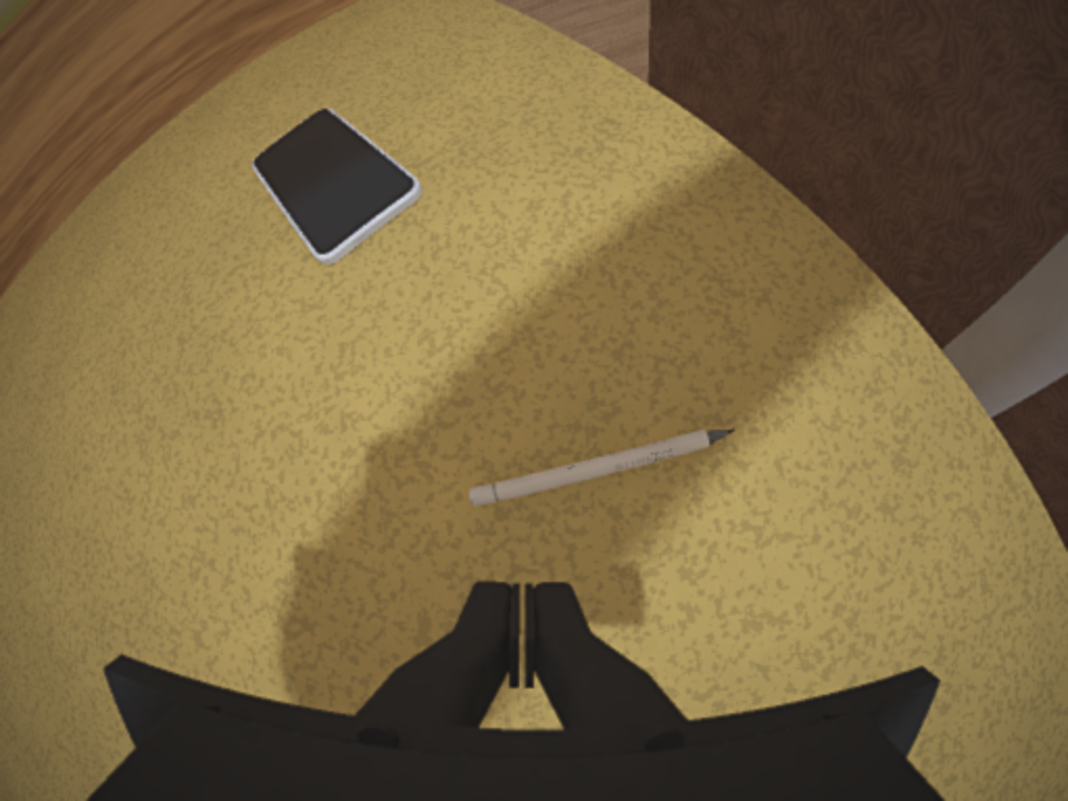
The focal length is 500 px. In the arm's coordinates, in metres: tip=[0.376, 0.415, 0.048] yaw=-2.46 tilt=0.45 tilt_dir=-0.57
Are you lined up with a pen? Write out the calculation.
Pen: pixel (595, 468)
Spot straight below the gripper: (552, 593)
Offset right in the image ≈ 0.017 m
Offset up in the image ≈ 0.046 m
Image right, in the arm's axes = (cos(yaw), sin(yaw)) = (cos(-2.46), sin(-2.46)) = (-0.777, -0.630)
Image up, in the arm's axes = (-sin(yaw), cos(yaw)) = (0.630, -0.777)
Move = offset right · image right + offset up · image up = 0.017 · (-0.777, -0.630) + 0.046 · (0.630, -0.777) = (0.016, -0.046) m
Goal = tip + move = (0.376, 0.415) + (0.016, -0.046) = (0.392, 0.369) m
Length of the move = √(0.016² + (-0.046)²) = 0.049 m
Lined up (within 0.02 m)? 0.049 ≥ 0.02, so no
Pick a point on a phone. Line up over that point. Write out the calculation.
Phone: pixel (334, 184)
Spot straight below the gripper: (552, 593)
Offset right in the image ≈ -0.124 m
Offset up in the image ≈ 0.210 m
Image right, in the arm's axes = (cos(yaw), sin(yaw)) = (cos(-2.46), sin(-2.46)) = (-0.777, -0.630)
Image up, in the arm's axes = (-sin(yaw), cos(yaw)) = (0.630, -0.777)
Move = offset right · image right + offset up · image up = -0.124 · (-0.777, -0.630) + 0.210 · (0.630, -0.777) = (0.229, -0.085) m
Goal = tip + move = (0.376, 0.415) + (0.229, -0.085) = (0.605, 0.330) m
Length of the move = √(0.229² + (-0.085)²) = 0.244 m
Lined up before moving (within 0.02 m)? 0.244 ≥ 0.02, so no
